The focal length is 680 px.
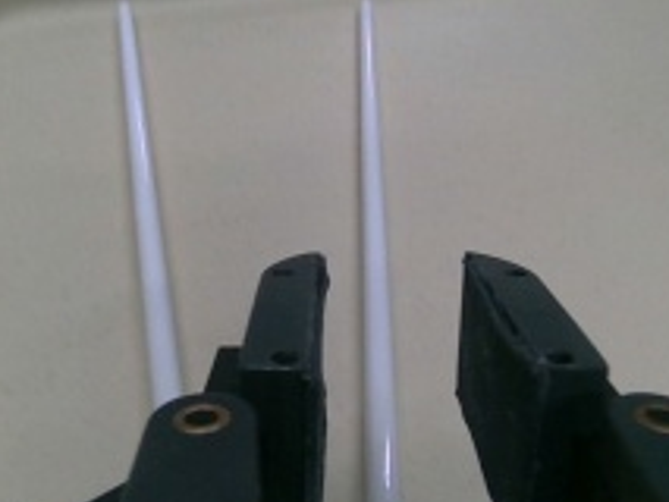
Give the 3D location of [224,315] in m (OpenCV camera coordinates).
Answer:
(-0.024, 0.014, 0.149)

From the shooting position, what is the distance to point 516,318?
0.08 m

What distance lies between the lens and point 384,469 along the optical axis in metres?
0.13

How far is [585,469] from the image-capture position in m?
0.07

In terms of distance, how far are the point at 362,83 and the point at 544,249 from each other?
72 millimetres

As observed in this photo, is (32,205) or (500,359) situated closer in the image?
(500,359)

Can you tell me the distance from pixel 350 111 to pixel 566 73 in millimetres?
74

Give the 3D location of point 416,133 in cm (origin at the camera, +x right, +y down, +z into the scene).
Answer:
(2.3, -3.3, 19.2)

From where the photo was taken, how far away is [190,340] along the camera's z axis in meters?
0.14

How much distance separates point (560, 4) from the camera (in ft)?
0.78

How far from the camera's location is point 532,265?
0.17 metres

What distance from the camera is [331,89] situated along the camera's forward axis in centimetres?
19.8

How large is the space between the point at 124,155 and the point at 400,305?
0.260 ft

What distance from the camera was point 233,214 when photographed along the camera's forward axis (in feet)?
0.55

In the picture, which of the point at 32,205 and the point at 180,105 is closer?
the point at 32,205

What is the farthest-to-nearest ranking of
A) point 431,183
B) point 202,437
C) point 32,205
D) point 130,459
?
point 431,183, point 32,205, point 130,459, point 202,437

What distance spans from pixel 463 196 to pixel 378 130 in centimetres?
3.0

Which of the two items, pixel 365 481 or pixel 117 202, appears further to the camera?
pixel 117 202

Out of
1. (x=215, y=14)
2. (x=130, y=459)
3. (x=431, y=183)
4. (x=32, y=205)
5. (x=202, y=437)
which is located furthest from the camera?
(x=215, y=14)

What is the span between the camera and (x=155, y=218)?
16.2 cm

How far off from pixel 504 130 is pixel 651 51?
0.07m

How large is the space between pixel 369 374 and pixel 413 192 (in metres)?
0.06

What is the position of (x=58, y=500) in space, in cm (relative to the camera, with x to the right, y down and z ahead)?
(-5.1, 4.6, 12.2)
